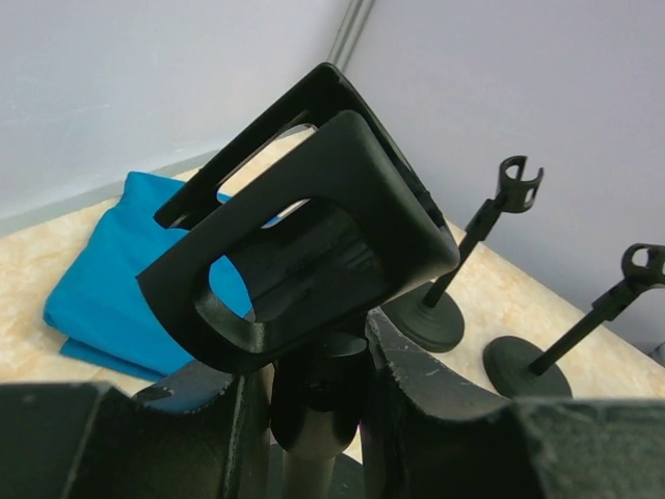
how far is the spot at <187, 272> from the spot at <331, 422> in real life
Use centimeters.
5.6

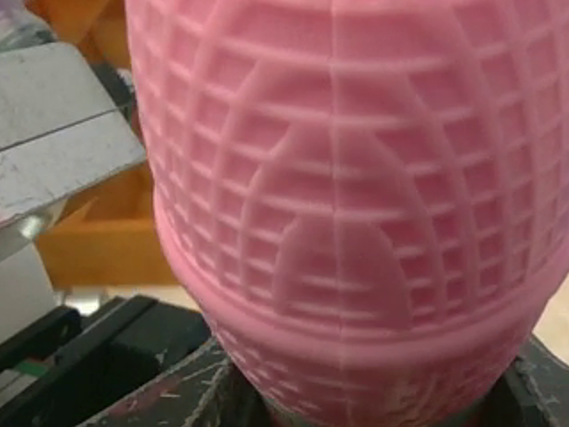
how far is the spot at <438, 34> from the spot at <543, 426> in real life
Use centimeters.
4.9

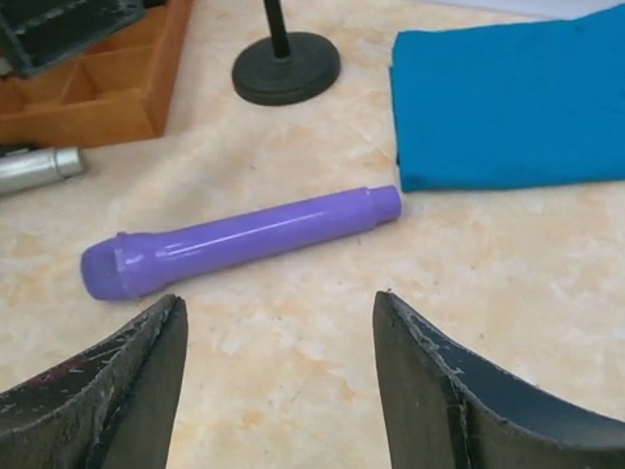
how far is the spot at <261, 32> from the spot at <619, 193> in real life
Use centimeters.
41.8

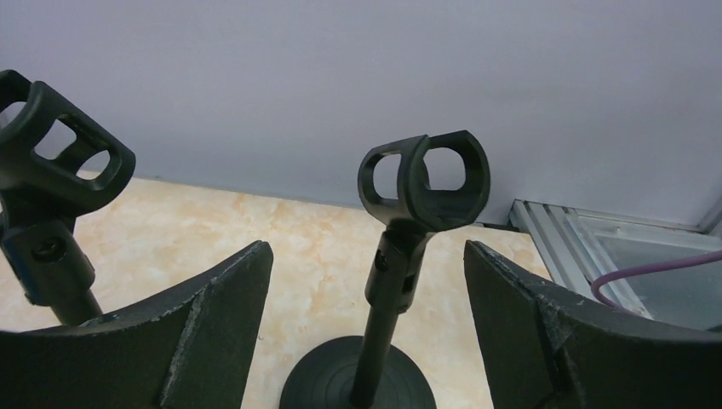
how far is the spot at <344, 142> from the spot at <458, 370> in real life
Use centimeters.
29.8

